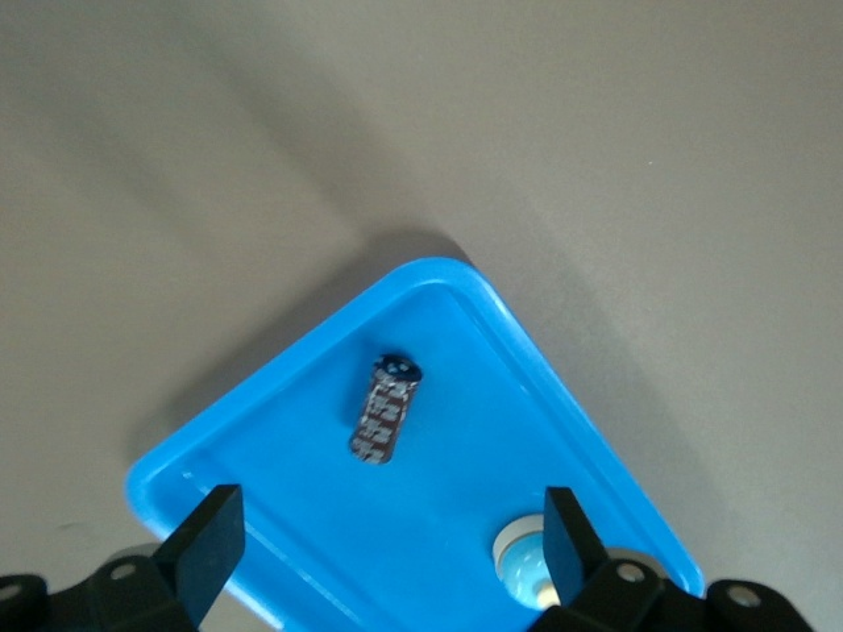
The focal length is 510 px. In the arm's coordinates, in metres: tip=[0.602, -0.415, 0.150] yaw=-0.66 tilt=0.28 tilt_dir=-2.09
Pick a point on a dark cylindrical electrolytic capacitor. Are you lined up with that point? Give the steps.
Dark cylindrical electrolytic capacitor: pixel (397, 375)
Going straight down, the gripper lands at: (397, 336)
Offset right in the image ≈ -0.001 m
Offset up in the image ≈ -0.013 m
Image right, in the arm's axes = (cos(yaw), sin(yaw)) = (cos(-0.66), sin(-0.66)) = (0.790, -0.613)
Image up, in the arm's axes = (-sin(yaw), cos(yaw)) = (0.613, 0.790)
Move = offset right · image right + offset up · image up = -0.001 · (0.790, -0.613) + (-0.013) · (0.613, 0.790) = (-0.009, -0.010) m
Goal = tip + move = (0.602, -0.415) + (-0.009, -0.010) = (0.593, -0.425) m
Distance to move = √((-0.009)² + (-0.010)²) = 0.013 m
Lined up (within 0.02 m)? 0.013 < 0.02, so yes
